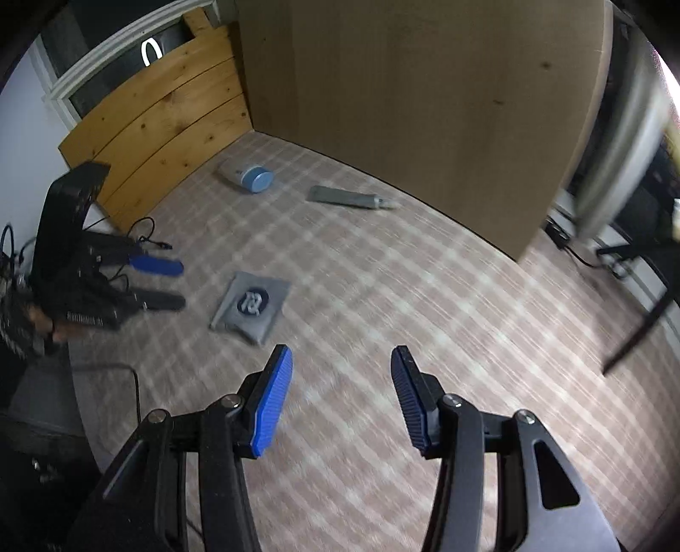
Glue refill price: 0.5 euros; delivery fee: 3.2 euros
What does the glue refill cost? 0.5 euros
Quick one: depth of the sachet @ 250,306? 27.0 centimeters.
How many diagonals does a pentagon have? Five
Quick one: depth of the spot @ 417,84? 20.0 centimeters.
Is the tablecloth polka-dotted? No, it's checked
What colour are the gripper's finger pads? Blue
Which one is closer to the lens, the blue cap @ 247,174 or point 459,267, in this image? Point 459,267.
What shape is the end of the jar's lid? Round
